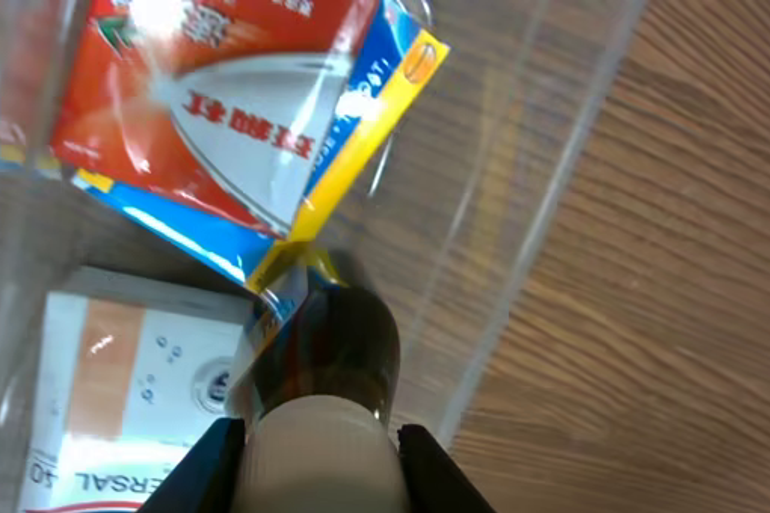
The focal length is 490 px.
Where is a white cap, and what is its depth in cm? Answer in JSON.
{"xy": [320, 489], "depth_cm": 7.2}
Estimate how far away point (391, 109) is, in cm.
16.5
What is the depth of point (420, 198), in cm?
22.5
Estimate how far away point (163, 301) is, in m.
0.186
